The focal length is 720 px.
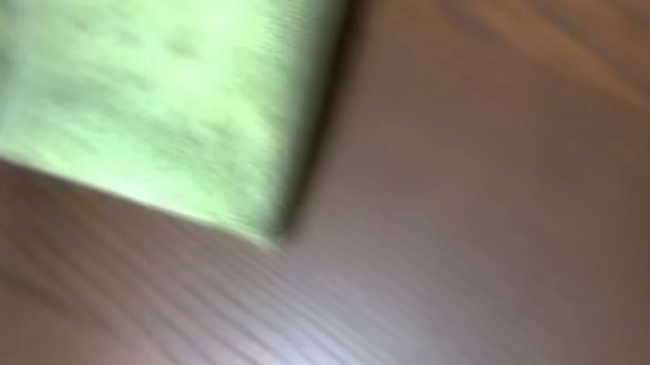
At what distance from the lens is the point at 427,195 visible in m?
0.27

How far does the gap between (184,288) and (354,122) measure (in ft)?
0.32

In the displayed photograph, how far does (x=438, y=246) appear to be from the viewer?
0.868 ft

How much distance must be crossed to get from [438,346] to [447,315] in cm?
1.2

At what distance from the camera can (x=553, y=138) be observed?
252 mm

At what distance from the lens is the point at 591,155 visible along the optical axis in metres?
0.25

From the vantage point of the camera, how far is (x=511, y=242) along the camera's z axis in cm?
25.4

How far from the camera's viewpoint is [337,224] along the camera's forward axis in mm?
283

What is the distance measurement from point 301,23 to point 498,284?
4.69 inches

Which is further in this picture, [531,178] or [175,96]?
[175,96]

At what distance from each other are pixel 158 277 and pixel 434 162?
0.419ft

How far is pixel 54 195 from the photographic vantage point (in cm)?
34.2

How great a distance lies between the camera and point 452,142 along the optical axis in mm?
268

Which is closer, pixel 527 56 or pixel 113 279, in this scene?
pixel 527 56

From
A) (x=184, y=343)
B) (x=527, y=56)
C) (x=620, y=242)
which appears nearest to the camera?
(x=620, y=242)

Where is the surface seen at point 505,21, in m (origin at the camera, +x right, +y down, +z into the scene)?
(0.069, -0.062, 0.266)

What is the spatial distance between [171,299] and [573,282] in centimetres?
16.4

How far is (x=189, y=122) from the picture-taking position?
0.28 metres

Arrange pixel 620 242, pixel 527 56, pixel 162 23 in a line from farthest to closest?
pixel 162 23, pixel 527 56, pixel 620 242

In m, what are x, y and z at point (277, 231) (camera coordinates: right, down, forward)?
(-0.017, 0.019, 0.286)

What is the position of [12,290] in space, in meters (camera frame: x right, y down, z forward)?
(-0.138, 0.049, 0.343)

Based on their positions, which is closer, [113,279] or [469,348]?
[469,348]

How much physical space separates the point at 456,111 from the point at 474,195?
33 millimetres
